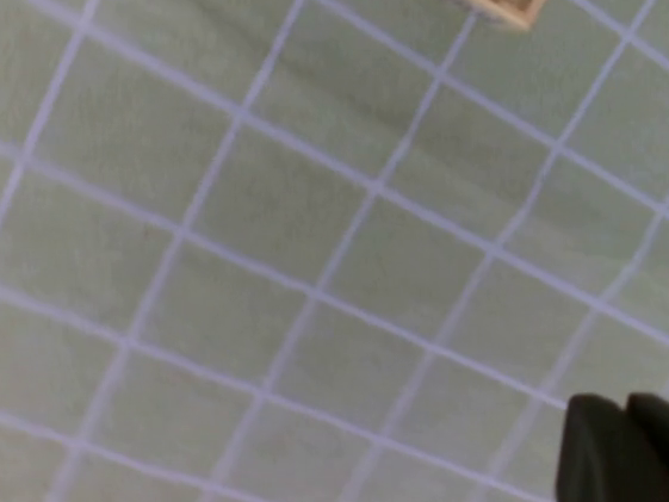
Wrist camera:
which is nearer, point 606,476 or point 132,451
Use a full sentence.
Depth-wise, of point 606,476 and point 132,451, the nearer is point 606,476.
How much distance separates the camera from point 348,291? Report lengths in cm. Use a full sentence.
Point 348,291 has a depth from the camera of 25.1cm.
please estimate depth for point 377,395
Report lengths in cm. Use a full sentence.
The photo places point 377,395 at a depth of 26.7cm.
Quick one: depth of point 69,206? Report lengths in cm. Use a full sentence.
Measured from the camera, point 69,206 is 22.3cm away.
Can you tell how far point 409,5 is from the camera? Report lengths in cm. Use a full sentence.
The camera depth at point 409,5 is 22.3cm.
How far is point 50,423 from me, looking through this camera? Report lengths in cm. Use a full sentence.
Point 50,423 is at a depth of 24.5cm.
